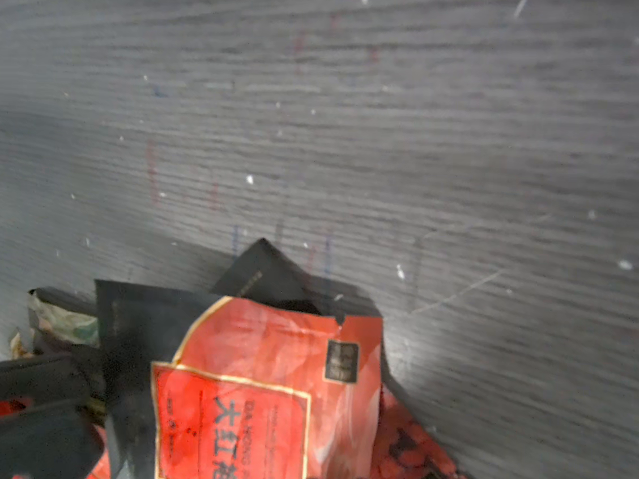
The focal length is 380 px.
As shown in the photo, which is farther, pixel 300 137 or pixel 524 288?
pixel 300 137

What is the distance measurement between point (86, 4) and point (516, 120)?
0.136 metres

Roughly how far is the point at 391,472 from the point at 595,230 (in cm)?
7.1

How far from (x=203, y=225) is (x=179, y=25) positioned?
5.2cm

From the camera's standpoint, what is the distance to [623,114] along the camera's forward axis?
2.65 inches

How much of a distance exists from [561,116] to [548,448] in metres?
0.066

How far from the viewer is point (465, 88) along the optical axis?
0.263ft

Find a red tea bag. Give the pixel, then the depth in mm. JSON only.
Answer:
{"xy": [241, 407], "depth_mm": 98}

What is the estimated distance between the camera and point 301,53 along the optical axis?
0.098m

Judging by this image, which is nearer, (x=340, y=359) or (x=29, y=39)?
(x=340, y=359)

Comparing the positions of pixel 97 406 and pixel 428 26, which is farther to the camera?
pixel 97 406

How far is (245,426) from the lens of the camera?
9.7 cm

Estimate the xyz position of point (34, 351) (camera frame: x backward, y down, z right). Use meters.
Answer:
(-0.173, 0.046, -0.124)

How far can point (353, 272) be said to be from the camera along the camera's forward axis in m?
0.098

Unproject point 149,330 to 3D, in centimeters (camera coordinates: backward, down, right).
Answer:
(-11.0, 2.4, -4.8)

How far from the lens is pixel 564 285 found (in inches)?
2.91

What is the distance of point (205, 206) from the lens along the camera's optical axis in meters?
0.119

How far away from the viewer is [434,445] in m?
0.090
